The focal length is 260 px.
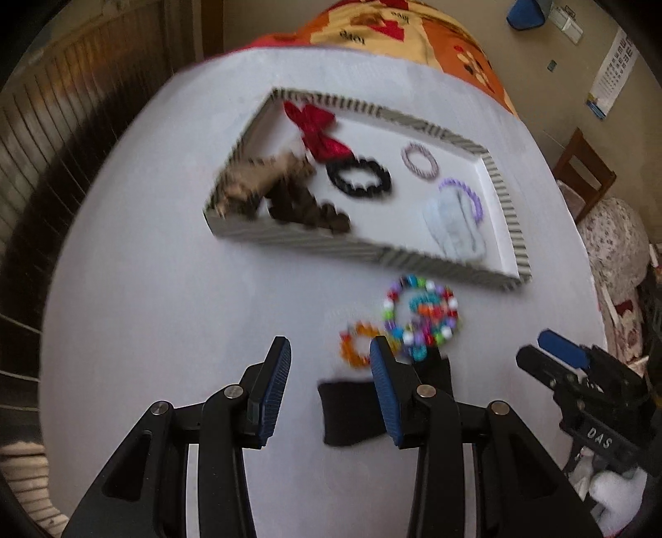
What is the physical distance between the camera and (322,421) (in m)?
0.17

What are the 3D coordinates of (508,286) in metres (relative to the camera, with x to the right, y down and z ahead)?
(0.196, 0.009, 0.232)

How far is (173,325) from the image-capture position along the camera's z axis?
0.569ft

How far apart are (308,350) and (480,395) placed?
0.17 metres

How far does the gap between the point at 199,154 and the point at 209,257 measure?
0.14m

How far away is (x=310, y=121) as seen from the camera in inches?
10.20

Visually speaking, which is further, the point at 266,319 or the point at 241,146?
the point at 241,146

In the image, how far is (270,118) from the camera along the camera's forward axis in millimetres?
273

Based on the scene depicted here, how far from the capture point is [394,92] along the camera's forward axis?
1.056ft

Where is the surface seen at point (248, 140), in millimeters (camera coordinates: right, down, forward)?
(-88, -146, 234)

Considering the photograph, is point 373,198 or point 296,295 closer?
point 296,295

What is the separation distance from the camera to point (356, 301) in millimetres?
209

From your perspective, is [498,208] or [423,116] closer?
[498,208]

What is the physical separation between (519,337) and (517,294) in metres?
0.05

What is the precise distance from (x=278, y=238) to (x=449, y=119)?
1.219 ft

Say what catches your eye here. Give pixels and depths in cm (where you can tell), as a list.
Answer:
- patterned orange quilt [413, 29]
- orange bracelet [345, 347]
- striped-rim tray [331, 244]: 20.0 cm
- wooden chair [584, 165]
- black band [347, 409]

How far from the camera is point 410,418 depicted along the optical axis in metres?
0.07

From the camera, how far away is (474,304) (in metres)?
0.23
